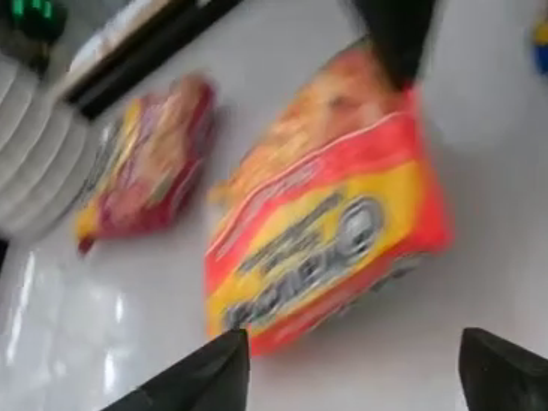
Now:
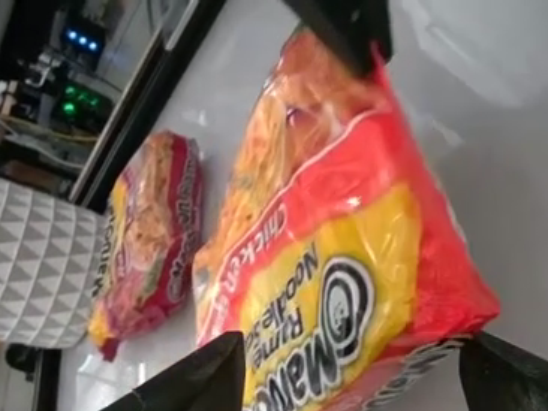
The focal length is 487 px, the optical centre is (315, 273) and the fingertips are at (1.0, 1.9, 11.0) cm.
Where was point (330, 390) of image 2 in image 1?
[334, 281]
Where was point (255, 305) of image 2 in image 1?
[276, 226]
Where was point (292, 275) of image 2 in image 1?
[317, 207]
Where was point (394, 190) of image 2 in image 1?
[409, 164]
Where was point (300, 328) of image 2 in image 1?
[320, 239]
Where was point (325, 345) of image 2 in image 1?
[340, 250]
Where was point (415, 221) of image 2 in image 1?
[422, 189]
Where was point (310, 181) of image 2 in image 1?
[343, 149]
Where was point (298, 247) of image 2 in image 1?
[326, 189]
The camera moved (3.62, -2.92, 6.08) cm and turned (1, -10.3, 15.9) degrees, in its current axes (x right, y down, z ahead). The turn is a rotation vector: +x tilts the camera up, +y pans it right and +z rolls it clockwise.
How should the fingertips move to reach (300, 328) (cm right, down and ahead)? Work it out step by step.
Same point in image 1: (320, 239)
Lens distortion: small
Without the rotation = (320, 239) rotated by (-1, 10.3, -15.9) degrees = (399, 235)
Disparity in x = 399 - 300 = 99 px
Pixels from centre = 399 - 315 = 84 px
Depth = (focal length × move right - pixels from centre × move ahead) / disparity = (487 × 3.62 - 84 × 6.08) / 99 = (1762.94 - 510.72) / 99 = 1252.22 / 99 = 12.6 cm
Right of the camera = (x - centre x) × depth / focal length = (300 - 315) × 12.6 / 487 = -0.4 cm
Down from the camera = (y - centre y) × depth / focal length = (328 - 273) × 12.6 / 487 = 1.4 cm
Offset = (right, down, depth) - fingertips = (-0.4, 1.4, 12.6) - (1.0, 1.9, 11.0) = (-1.4, -0.5, 1.6) cm
Would closing now pinch that exact spot? no
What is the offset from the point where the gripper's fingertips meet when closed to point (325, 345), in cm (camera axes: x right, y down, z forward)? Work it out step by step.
Same point in image 1: (340, 250)
Lens distortion: small
Without the rotation = (340, 250) rotated by (-1, 10.3, -15.9) degrees = (422, 240)
Disparity in y = 240 - 345 = -105 px
Pixels from centre = 240 - 273 = -33 px
Depth = (focal length × move down - pixels from centre × move ahead) / disparity = (487 × (-2.92) - (-33) × 6.08) / (-105) = (-1422.04 - (-200.64)) / (-105) = -1221.4 / (-105) = 11.6 cm
Right of the camera = (x - centre x) × depth / focal length = (325 - 315) × 11.6 / 487 = 0.2 cm
Down from the camera = (y - centre y) × depth / focal length = (345 - 273) × 11.6 / 487 = 1.7 cm
Offset = (right, down, depth) - fingertips = (0.2, 1.7, 11.6) - (1.0, 1.9, 11.0) = (-0.8, -0.2, 0.6) cm
Would closing now pinch that exact spot? maybe
